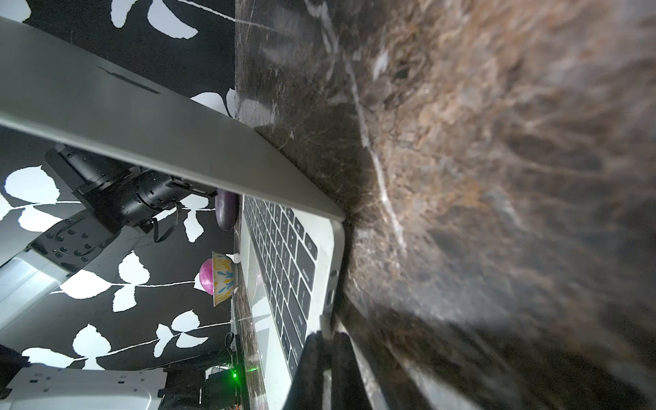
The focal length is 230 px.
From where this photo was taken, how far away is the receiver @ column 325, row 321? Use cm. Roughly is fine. 11 cm.
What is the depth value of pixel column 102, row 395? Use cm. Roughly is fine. 37 cm.
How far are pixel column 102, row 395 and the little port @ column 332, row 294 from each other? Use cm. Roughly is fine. 51 cm.
